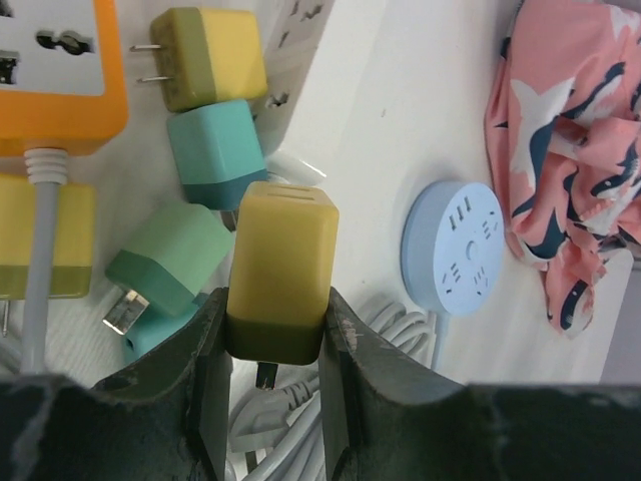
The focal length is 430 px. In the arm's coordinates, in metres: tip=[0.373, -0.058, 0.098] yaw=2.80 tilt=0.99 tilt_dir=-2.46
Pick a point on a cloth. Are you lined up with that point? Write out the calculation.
Cloth: pixel (592, 129)
Where the gripper would land if lowered straight down: (207, 277)
Error right in the image ~ 0.319 m
Error up in the image ~ 0.090 m
Image right, in the arm's axes = (cos(yaw), sin(yaw)) = (cos(2.80), sin(2.80)) = (-0.942, 0.335)
Image up, in the arm's axes = (-sin(yaw), cos(yaw)) = (-0.335, -0.942)
Move = error right * image right + error up * image up = 0.319 * (-0.942, 0.335) + 0.090 * (-0.335, -0.942) = (-0.331, 0.022) m
Goal = tip + move = (0.373, -0.058) + (-0.331, 0.022) = (0.042, -0.036) m
Length of the move = sqrt((-0.331)**2 + 0.022**2) = 0.332 m
Lined up (within 0.02 m)? 0.332 >= 0.02, so no
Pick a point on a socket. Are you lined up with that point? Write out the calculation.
Socket: pixel (321, 42)
Where the gripper would land if lowered straight down: (207, 277)
Error right in the image ~ 0.053 m
Error up in the image ~ 0.106 m
Image right, in the arm's axes = (cos(yaw), sin(yaw)) = (cos(2.80), sin(2.80)) = (-0.942, 0.335)
Image up, in the arm's axes = (-sin(yaw), cos(yaw)) = (-0.335, -0.942)
Move = error right * image right + error up * image up = 0.053 * (-0.942, 0.335) + 0.106 * (-0.335, -0.942) = (-0.085, -0.082) m
Goal = tip + move = (0.373, -0.058) + (-0.085, -0.082) = (0.288, -0.140) m
Length of the move = sqrt((-0.085)**2 + (-0.082)**2) = 0.118 m
Lined up (within 0.02 m)? 0.118 >= 0.02, so no
